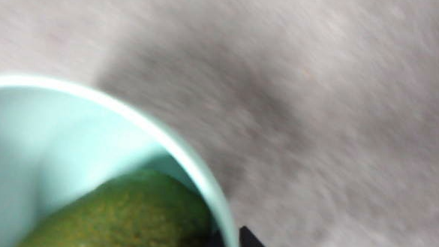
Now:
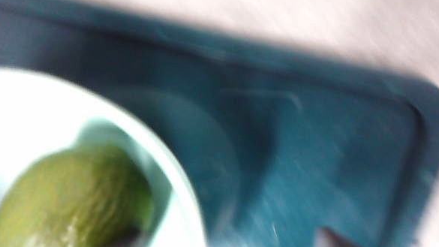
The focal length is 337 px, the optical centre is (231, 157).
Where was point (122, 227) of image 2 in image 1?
moved
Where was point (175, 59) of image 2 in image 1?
out of view
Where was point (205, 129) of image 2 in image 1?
out of view
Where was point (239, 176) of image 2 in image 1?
out of view
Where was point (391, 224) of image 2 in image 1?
out of view
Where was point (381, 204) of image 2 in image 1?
out of view
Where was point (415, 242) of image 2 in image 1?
out of view
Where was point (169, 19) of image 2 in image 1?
out of view
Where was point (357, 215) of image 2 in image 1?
out of view
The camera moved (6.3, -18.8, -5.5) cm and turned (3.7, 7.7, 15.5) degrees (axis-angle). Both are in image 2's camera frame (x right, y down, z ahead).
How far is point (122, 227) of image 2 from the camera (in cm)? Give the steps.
Same point in image 1: it moved, so can't triangulate
Estimated depth ~ 11.3 cm
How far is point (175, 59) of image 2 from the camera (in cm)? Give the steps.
Same point in image 1: out of view, so can't triangulate
Estimated depth ~ 14.5 cm
